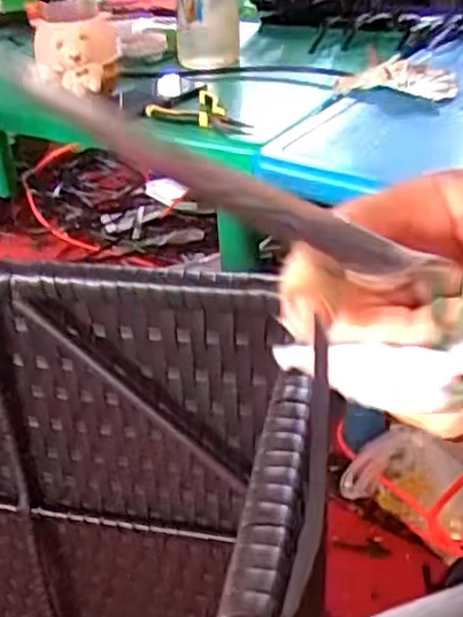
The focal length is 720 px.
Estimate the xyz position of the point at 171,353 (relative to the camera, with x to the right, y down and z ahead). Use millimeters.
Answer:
(-37, 27, 438)

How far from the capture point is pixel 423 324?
220mm

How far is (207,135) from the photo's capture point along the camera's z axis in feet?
3.216

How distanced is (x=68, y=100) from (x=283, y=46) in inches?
19.07

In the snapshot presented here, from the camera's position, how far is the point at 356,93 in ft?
3.381

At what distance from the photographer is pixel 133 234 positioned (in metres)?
1.942

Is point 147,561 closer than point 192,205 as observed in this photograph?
Yes

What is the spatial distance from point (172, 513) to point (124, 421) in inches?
3.53

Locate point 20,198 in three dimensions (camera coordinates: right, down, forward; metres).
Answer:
(-0.655, -0.341, 2.208)

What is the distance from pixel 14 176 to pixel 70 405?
1943 mm

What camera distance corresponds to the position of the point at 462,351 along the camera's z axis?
21.0 centimetres

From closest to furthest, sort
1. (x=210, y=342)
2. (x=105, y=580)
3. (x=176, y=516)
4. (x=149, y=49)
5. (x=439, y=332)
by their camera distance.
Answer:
(x=439, y=332)
(x=210, y=342)
(x=176, y=516)
(x=105, y=580)
(x=149, y=49)

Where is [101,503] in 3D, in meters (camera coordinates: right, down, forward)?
(-0.098, 0.147, 0.532)

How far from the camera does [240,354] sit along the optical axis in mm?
426

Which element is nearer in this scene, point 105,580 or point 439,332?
point 439,332

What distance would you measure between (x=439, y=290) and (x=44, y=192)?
2101 millimetres

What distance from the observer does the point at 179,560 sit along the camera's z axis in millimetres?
544

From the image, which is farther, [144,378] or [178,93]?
[178,93]

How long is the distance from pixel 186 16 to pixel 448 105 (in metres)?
0.541

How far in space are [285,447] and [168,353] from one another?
0.571 feet

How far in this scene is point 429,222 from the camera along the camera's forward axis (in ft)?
0.746

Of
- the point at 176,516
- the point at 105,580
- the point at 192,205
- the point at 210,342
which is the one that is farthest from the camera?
the point at 192,205

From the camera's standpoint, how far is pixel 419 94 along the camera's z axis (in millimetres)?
1013
